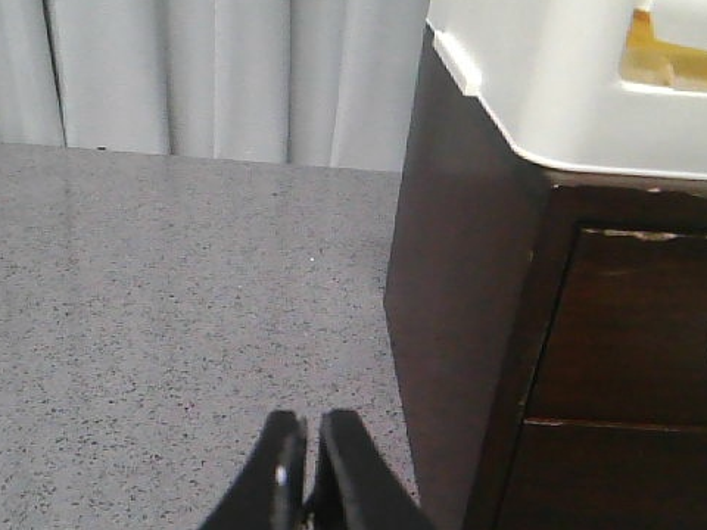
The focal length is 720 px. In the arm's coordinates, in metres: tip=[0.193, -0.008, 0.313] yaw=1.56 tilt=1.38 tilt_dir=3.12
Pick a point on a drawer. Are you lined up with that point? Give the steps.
Drawer: at (628, 358)
Where the gripper would land if lowered straight down: below the image
Gap right in the image ≈ 0.116 m
Gap up in the image ≈ 0.116 m
Image right, in the arm's axes = (cos(yaw), sin(yaw)) = (cos(1.56), sin(1.56)) = (0.011, 1.000)
Image up, in the arm's axes = (-sin(yaw), cos(yaw)) = (-1.000, 0.011)
Move = gap right × image right + gap up × image up = 0.116 × (0.011, 1.000) + 0.116 × (-1.000, 0.011) = (-0.115, 0.117) m
New position = tip + move = (0.193, -0.008) + (-0.115, 0.117) = (0.078, 0.109) m
Length of the move = √((-0.115)² + 0.117²) = 0.164 m
Lined up (within 0.02 m)? 0.164 ≥ 0.02, so no
